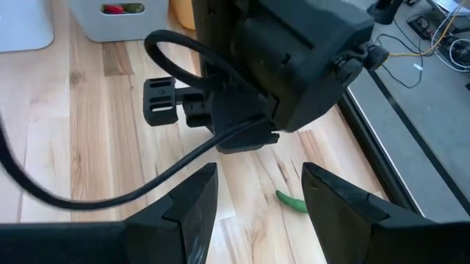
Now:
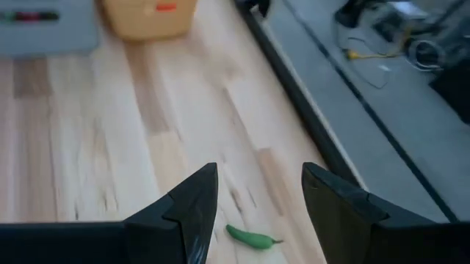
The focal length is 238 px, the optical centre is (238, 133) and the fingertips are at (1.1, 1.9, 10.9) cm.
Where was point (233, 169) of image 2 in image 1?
[280, 147]
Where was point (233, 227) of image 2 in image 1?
[281, 193]
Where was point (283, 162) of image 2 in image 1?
[321, 140]
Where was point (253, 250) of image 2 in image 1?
[296, 213]
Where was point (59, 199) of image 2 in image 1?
[143, 164]
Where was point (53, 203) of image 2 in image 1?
[140, 167]
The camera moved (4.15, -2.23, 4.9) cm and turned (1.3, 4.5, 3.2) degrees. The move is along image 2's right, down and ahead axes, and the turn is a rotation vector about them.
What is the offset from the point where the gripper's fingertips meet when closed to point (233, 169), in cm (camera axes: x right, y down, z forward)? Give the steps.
In image 1: (280, 147)
Lens distortion: small
Without the rotation = (280, 147) rotated by (-1.3, -4.5, -3.2) degrees = (262, 150)
Parallax in x = 262 - 233 = 29 px
Pixels from centre = 262 - 238 = 24 px
Depth = (focal length * move right - pixels from centre * move ahead) / parallax = (238 * 4.15 - 24 * 4.9) / 29 = (987.7 - 117.6) / 29 = 870.1 / 29 = 30.0 cm
Right of the camera = (x - centre x) * depth / focal length = (233 - 238) * 30.0 / 238 = -0.6 cm
Down from the camera = (y - centre y) * depth / focal length = (169 - 133) * 30.0 / 238 = 4.5 cm
From the fingertips = (right, down, depth) - fingertips = (-0.6, 4.5, 30.0) - (1.1, 1.9, 10.9) = (-1.7, 2.6, 19.1) cm
If I closed now, would that point be between the fingertips? no
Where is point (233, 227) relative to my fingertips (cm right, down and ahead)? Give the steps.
In image 1: (281, 193)
Lens distortion: small
Without the rotation = (281, 193) rotated by (-1.3, -4.5, -3.2) degrees = (266, 196)
Parallax in x = 266 - 233 = 33 px
Pixels from centre = 266 - 238 = 28 px
Depth = (focal length * move right - pixels from centre * move ahead) / parallax = (238 * 4.15 - 28 * 4.9) / 33 = (987.7 - 137.2) / 33 = 850.5 / 33 = 25.8 cm
Right of the camera = (x - centre x) * depth / focal length = (233 - 238) * 25.8 / 238 = -0.5 cm
Down from the camera = (y - centre y) * depth / focal length = (227 - 133) * 25.8 / 238 = 10.2 cm
From the fingertips = (right, down, depth) - fingertips = (-0.5, 10.2, 25.8) - (1.1, 1.9, 10.9) = (-1.6, 8.3, 14.9) cm
If I closed now, would that point be between the fingertips? no
